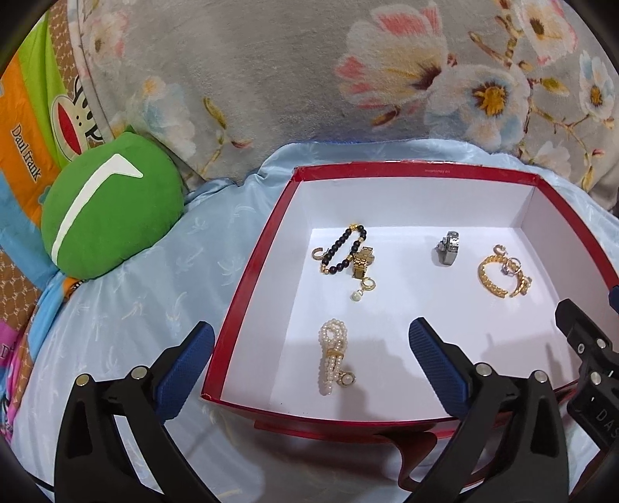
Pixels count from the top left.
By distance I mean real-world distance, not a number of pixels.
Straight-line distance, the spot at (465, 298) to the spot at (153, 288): 0.38 m.
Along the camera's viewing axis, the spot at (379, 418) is 0.14 m out.
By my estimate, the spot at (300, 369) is 0.18 m from the camera.
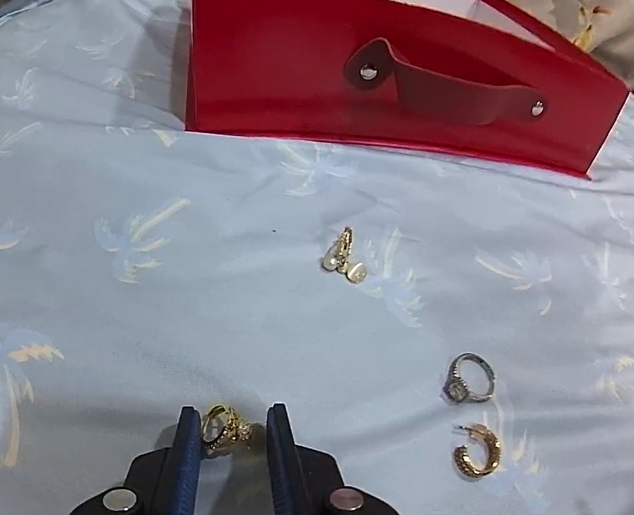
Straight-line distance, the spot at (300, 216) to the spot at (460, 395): 0.10 m.
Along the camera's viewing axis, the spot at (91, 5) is 0.35 m out.
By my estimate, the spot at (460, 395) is 0.15 m from the camera.
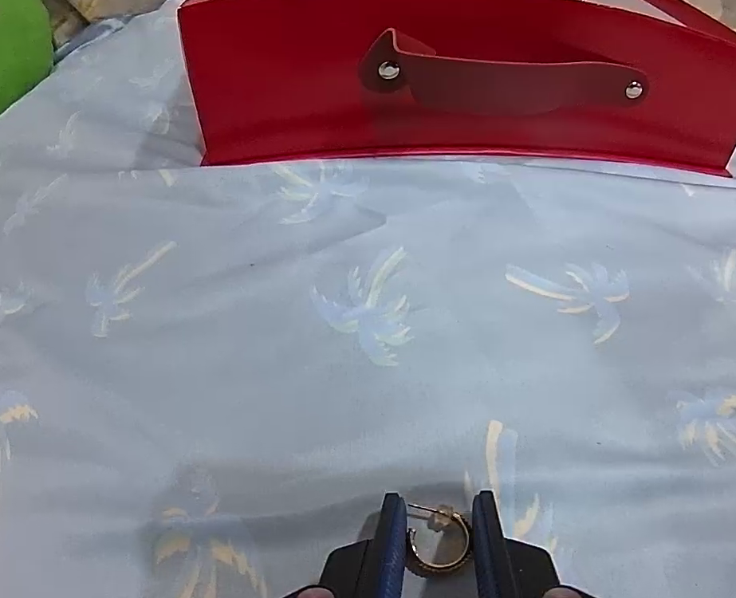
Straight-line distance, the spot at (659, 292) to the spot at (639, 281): 0.01 m.
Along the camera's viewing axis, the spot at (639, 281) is 0.18 m out.
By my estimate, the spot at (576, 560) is 0.11 m from the camera.
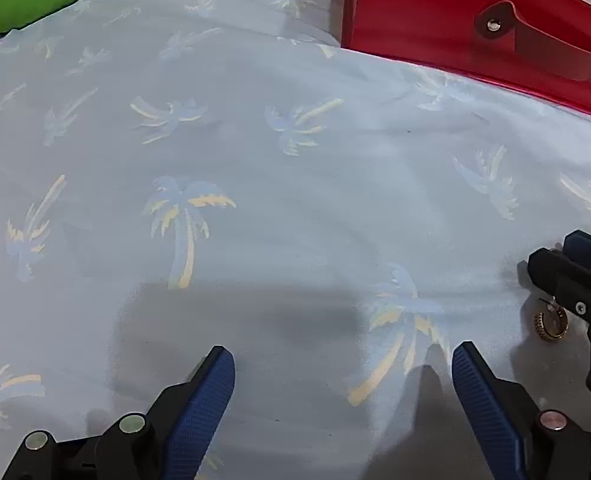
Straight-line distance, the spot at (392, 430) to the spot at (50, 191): 0.20 m.
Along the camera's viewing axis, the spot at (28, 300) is 0.13 m out.
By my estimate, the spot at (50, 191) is 0.16 m from the camera.
